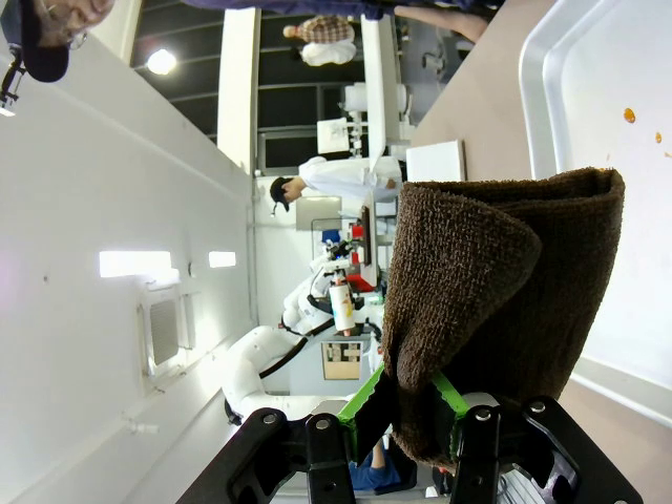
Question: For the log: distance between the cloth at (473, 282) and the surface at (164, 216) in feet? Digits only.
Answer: 10.6

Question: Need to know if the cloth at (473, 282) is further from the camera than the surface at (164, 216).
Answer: no

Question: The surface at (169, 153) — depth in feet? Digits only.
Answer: 10.0

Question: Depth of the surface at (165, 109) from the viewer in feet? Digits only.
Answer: 9.5

